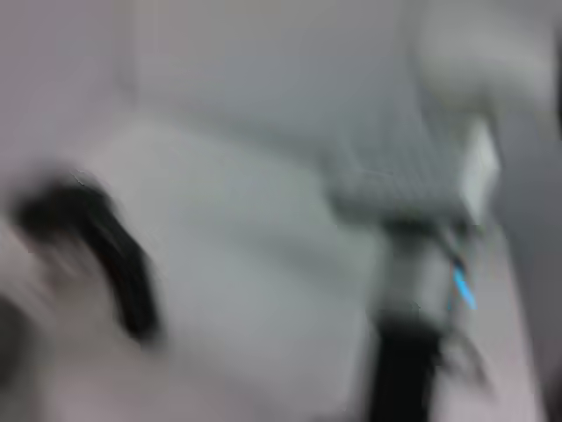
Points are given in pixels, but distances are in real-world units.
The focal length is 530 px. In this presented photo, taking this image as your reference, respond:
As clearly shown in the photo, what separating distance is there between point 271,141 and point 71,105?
0.273m

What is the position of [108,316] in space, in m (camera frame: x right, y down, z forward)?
(-0.151, 0.093, 0.488)

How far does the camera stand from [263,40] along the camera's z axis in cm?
74.1

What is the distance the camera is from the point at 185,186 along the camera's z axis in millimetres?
645

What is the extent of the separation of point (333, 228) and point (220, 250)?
14.8 centimetres

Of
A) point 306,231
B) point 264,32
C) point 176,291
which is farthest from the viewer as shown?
point 264,32

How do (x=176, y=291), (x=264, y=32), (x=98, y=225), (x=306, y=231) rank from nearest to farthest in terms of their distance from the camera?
(x=98, y=225) < (x=176, y=291) < (x=306, y=231) < (x=264, y=32)

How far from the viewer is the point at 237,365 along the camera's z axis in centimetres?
47.8

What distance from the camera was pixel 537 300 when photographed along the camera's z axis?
925 mm

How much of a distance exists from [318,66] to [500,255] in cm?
35.0

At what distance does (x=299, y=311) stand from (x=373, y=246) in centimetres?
15.0

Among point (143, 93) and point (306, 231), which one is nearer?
point (306, 231)

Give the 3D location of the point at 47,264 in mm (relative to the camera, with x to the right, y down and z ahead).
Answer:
(-200, 44, 475)

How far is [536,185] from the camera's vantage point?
2.628 ft

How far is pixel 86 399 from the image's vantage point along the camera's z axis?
0.427m

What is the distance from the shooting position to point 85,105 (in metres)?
0.728

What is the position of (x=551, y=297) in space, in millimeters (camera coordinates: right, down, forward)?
(469, 141, 918)

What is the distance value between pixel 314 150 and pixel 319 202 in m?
0.115

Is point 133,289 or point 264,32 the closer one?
point 133,289

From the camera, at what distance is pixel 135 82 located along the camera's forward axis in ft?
2.623

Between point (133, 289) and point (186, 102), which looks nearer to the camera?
point (133, 289)

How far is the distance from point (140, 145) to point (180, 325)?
283 millimetres

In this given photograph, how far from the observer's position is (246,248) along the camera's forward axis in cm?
59.0
